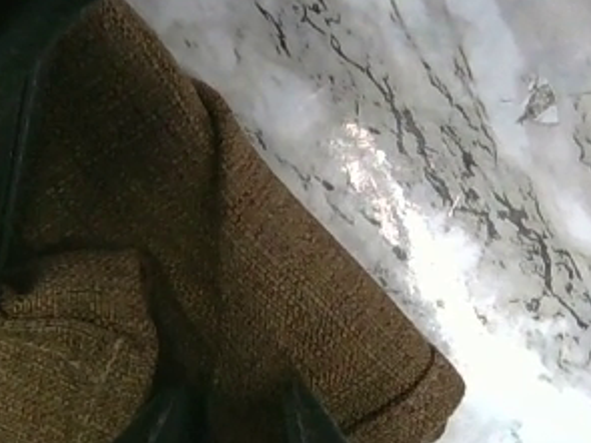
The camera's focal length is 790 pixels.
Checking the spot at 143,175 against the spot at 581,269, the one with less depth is the spot at 143,175.
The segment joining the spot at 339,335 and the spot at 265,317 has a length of 0.014 meters.
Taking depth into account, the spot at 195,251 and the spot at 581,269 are 0.077 meters apart.
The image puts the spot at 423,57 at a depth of 0.149 meters.
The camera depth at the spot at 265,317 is 0.139 meters.
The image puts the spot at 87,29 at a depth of 0.130 meters.
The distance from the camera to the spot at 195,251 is 0.139 meters.
